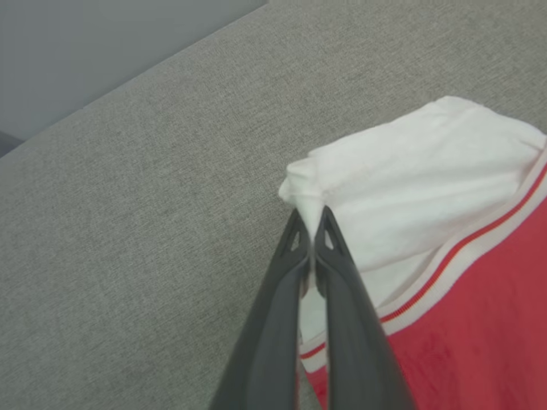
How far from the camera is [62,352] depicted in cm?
16.0

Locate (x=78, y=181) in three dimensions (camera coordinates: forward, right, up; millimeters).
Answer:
(186, -123, 15)

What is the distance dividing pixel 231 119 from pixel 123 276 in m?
0.111

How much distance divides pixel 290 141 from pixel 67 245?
146 mm

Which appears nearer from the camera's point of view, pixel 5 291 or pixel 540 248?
pixel 540 248

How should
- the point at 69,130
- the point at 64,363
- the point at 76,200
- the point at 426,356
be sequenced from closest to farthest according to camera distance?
1. the point at 426,356
2. the point at 64,363
3. the point at 76,200
4. the point at 69,130

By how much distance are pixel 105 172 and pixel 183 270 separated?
84 millimetres

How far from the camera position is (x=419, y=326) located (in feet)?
0.431

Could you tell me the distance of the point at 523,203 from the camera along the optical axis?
0.440ft

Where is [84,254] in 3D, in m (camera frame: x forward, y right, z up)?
(0.171, -0.109, -0.029)

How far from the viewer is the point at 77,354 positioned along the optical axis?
158 millimetres

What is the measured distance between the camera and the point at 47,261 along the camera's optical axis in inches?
6.87

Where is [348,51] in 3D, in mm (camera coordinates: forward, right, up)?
(178, 50, 104)

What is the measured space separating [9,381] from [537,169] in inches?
12.43

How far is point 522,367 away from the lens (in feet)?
0.385

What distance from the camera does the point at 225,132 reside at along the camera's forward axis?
0.176 metres

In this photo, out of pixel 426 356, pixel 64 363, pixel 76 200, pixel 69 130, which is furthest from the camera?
pixel 69 130

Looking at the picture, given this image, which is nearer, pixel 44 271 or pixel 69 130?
pixel 44 271

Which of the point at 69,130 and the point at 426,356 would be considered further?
the point at 69,130

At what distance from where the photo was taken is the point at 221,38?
0.202 metres

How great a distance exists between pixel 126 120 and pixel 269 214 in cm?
12.1

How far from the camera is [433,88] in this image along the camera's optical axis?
160mm

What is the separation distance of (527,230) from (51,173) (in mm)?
289
